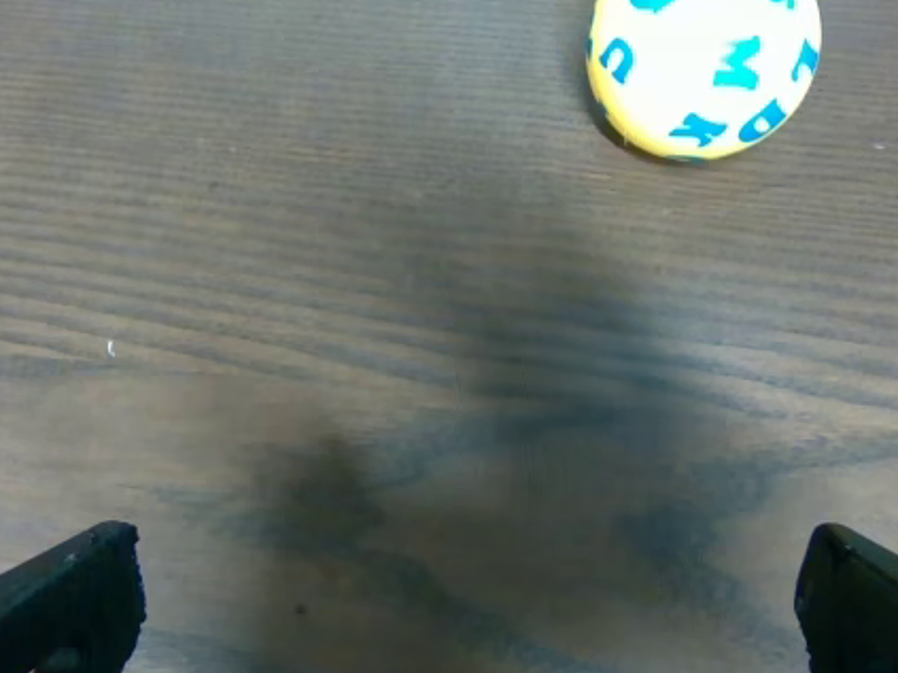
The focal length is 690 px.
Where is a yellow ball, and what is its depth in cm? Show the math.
Position in the image: (705, 22)
Edge pixels: (589, 46), (820, 46)
Apparent span = 820 − 589 = 231 px
Actual span ≈ 6.2 cm
Depth = focal length × actual span / apparent span = 690 × 6.2 / 231 = 18.5 cm
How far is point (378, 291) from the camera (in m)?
0.210
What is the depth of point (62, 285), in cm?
21.4
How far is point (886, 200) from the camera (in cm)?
21.9
